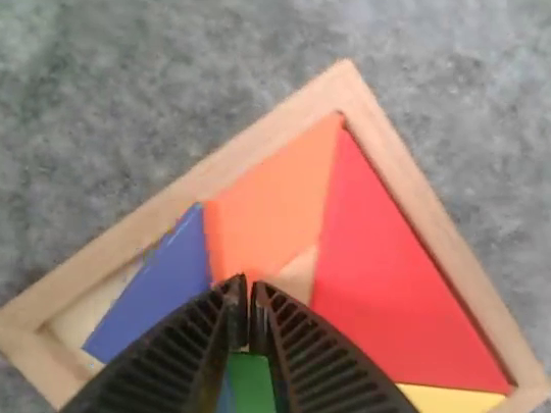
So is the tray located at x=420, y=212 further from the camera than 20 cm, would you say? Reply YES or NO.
NO
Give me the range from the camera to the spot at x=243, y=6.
12.7 cm
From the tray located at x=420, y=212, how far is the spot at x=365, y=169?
2.1 cm
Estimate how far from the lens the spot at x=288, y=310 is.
11.1 cm
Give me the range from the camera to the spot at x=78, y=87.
12.4 cm
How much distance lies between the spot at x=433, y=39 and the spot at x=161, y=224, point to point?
9.3 cm
